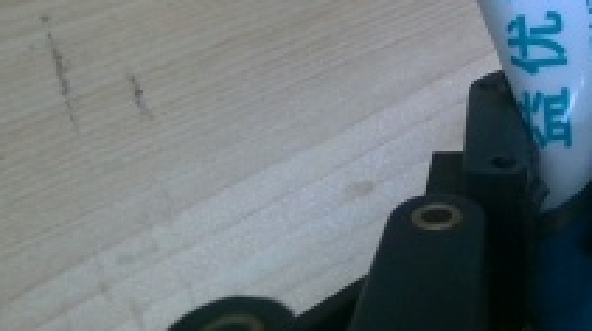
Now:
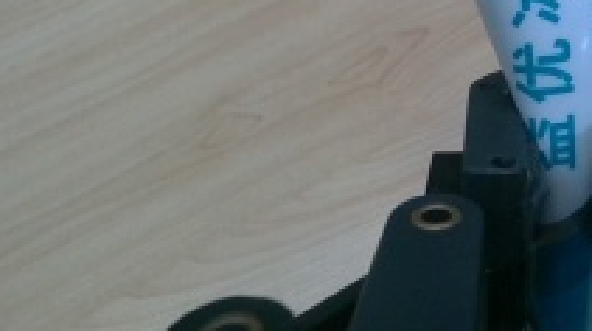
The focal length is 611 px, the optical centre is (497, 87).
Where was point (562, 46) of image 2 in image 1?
moved
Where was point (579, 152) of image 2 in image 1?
moved
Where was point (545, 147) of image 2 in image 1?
moved
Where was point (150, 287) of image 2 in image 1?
out of view
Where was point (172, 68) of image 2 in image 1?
out of view
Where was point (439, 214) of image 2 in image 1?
on the gripper
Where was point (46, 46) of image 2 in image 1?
out of view
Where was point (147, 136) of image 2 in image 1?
out of view
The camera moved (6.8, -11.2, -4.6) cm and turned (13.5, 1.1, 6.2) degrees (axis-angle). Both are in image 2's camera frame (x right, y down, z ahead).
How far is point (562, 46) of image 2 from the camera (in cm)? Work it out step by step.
In image 1: it moved, so can't triangulate
Depth ≈ 7.9 cm
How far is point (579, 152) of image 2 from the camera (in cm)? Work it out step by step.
In image 1: it moved, so can't triangulate
Depth ≈ 8.7 cm
